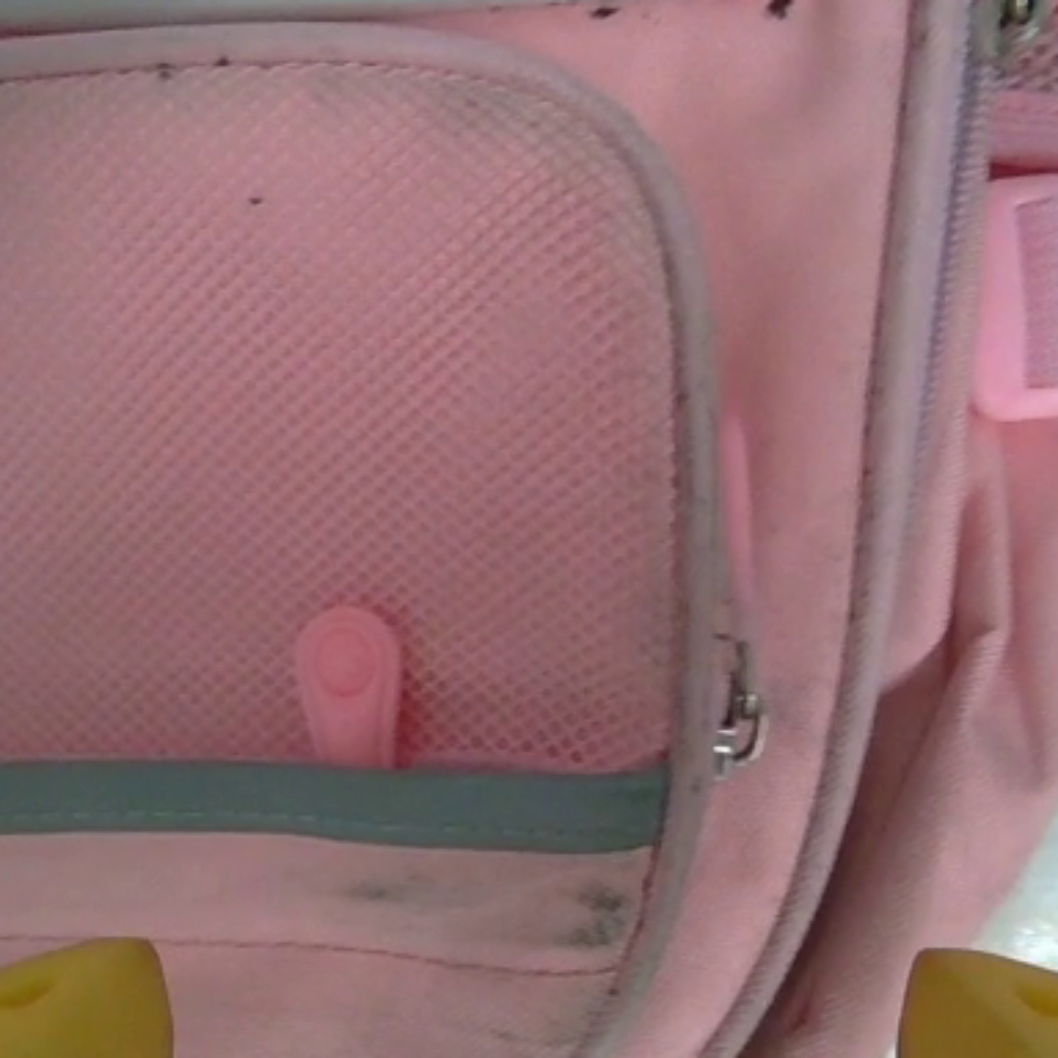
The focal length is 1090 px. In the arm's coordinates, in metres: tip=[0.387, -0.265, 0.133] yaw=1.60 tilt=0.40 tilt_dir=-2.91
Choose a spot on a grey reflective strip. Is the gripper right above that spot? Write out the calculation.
Grey reflective strip: pixel (472, 811)
Going straight down, the gripper lands at: (561, 860)
Error right in the picture ≈ -0.011 m
Error up in the picture ≈ 0.005 m
Picture right, in the arm's axes = (cos(yaw), sin(yaw)) = (cos(1.60), sin(1.60)) = (-0.029, 1.000)
Picture up, in the arm's axes = (-sin(yaw), cos(yaw)) = (-1.000, -0.029)
Move = error right × picture right + error up × picture up = -0.011 × (-0.029, 1.000) + 0.005 × (-1.000, -0.029) = (-0.005, -0.011) m
Target = tip + move = (0.387, -0.265) + (-0.005, -0.011) = (0.382, -0.276) m
Length of the move = √((-0.005)² + (-0.011)²) = 0.012 m
Lined up (within 0.02 m)? 0.012 < 0.02, so yes
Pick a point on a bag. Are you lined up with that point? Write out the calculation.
Bag: pixel (282, 489)
Going straight down, the gripper lands at: (561, 860)
Error right in the picture ≈ -0.037 m
Error up in the picture ≈ 0.046 m
Picture right, in the arm's axes = (cos(yaw), sin(yaw)) = (cos(1.60), sin(1.60)) = (-0.029, 1.000)
Picture up, in the arm's axes = (-sin(yaw), cos(yaw)) = (-1.000, -0.029)
Move = error right × picture right + error up × picture up = -0.037 × (-0.029, 1.000) + 0.046 × (-1.000, -0.029) = (-0.045, -0.038) m
Target = tip + move = (0.387, -0.265) + (-0.045, -0.038) = (0.342, -0.303) m
Length of the move = √((-0.045)² + (-0.038)²) = 0.059 m
Lined up (within 0.02 m)? 0.059 ≥ 0.02, so no
